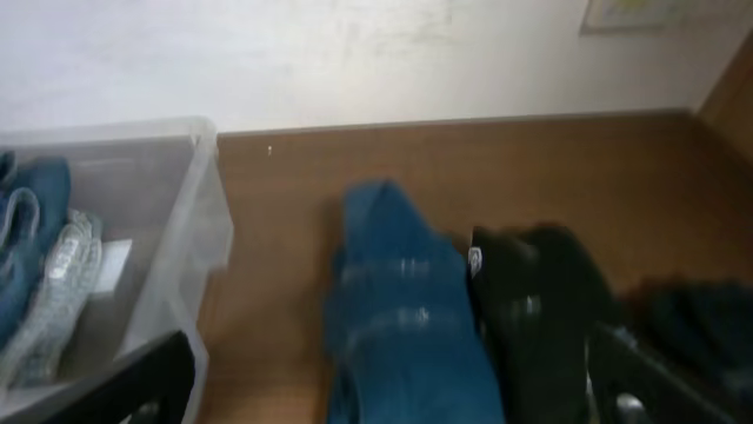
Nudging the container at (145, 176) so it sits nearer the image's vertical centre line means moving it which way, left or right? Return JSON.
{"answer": "right"}
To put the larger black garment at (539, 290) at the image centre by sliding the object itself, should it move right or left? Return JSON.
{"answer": "left"}
